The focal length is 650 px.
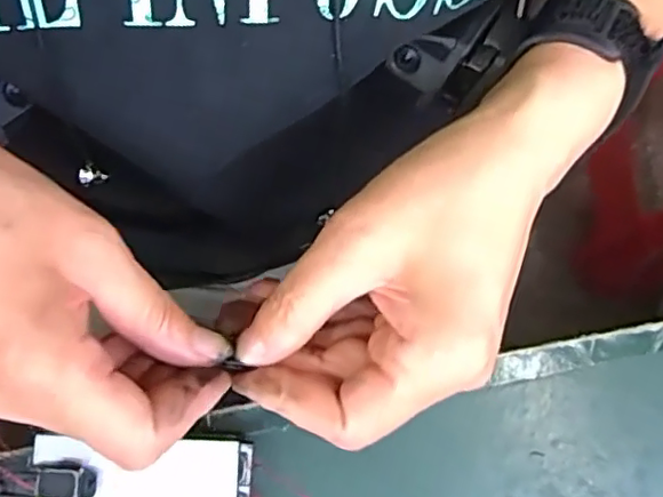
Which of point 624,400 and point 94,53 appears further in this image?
point 624,400

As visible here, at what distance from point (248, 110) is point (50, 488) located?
0.16 m

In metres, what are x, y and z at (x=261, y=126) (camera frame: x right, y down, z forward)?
(-0.027, -0.045, 0.239)

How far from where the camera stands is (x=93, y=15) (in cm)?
19.5

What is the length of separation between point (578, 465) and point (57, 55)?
26.4cm

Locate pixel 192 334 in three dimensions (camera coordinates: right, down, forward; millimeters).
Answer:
(-48, 30, 219)

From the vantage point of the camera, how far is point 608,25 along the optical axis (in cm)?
25.1

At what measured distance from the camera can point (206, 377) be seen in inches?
8.32

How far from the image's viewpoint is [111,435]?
180 millimetres

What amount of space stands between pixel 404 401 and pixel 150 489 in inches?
4.53

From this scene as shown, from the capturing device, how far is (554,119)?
23.0 centimetres

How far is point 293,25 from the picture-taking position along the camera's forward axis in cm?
21.4

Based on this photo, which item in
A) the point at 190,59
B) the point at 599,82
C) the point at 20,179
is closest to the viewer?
the point at 20,179

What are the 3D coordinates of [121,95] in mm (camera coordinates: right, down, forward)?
(-72, -52, 216)

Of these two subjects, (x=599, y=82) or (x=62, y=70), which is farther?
(x=599, y=82)

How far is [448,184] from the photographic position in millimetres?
211

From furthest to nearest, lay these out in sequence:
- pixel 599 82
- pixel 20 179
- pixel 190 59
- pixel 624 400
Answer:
pixel 624 400 > pixel 599 82 > pixel 190 59 > pixel 20 179

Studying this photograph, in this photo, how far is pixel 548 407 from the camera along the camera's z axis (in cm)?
29.1

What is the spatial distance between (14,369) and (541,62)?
200 mm

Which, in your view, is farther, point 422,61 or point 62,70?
point 422,61

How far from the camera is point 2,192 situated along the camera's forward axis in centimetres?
18.3

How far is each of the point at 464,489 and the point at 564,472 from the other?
0.144ft

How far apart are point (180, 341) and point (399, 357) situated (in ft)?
0.24
